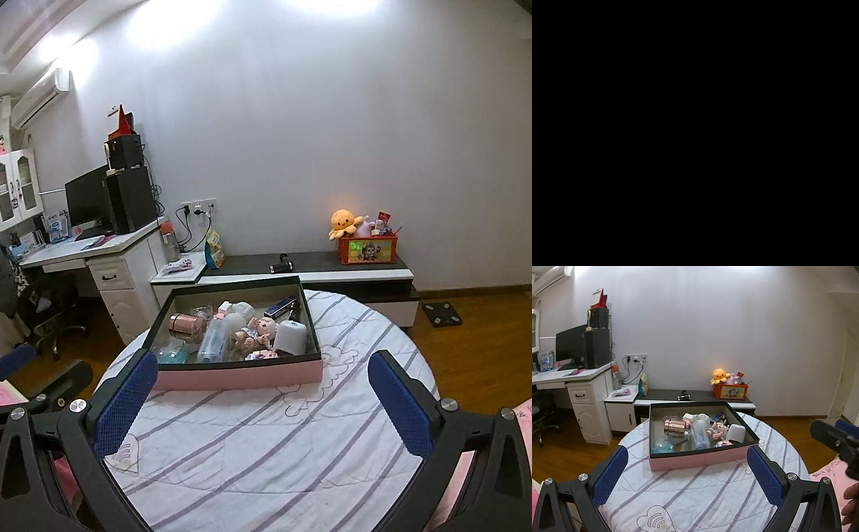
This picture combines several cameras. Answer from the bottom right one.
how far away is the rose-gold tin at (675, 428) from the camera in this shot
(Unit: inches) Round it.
Roughly 14 inches from the viewpoint.
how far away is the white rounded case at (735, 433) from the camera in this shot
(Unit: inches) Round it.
Roughly 15 inches from the viewpoint.
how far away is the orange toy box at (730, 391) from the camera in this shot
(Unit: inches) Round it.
Roughly 56 inches from the viewpoint.
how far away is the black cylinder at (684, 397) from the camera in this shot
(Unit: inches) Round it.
Roughly 52 inches from the viewpoint.
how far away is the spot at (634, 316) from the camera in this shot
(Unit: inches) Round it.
Roughly 48 inches from the viewpoint.
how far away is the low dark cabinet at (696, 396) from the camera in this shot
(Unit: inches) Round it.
Roughly 58 inches from the viewpoint.
